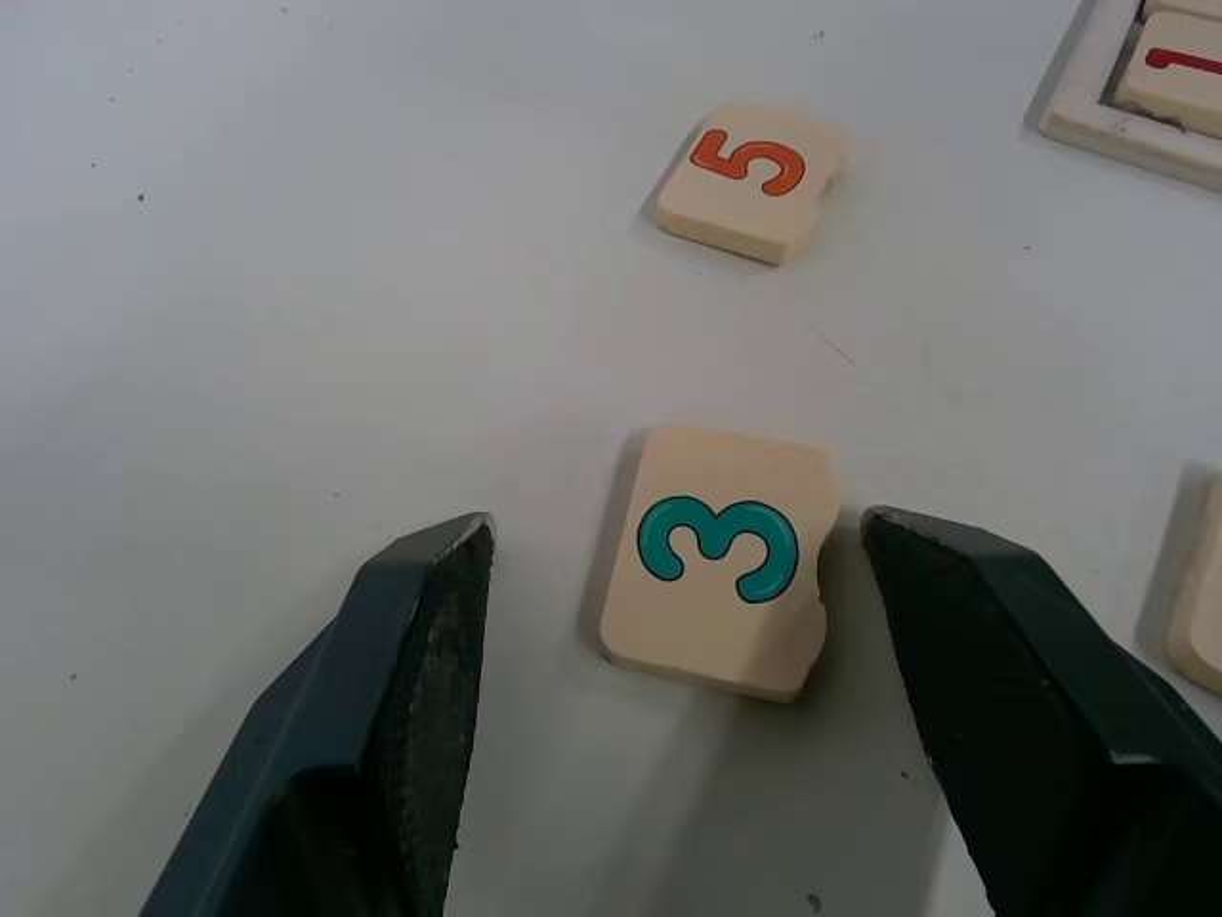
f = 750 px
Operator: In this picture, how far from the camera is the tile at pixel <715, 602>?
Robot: About 0.10 meters.
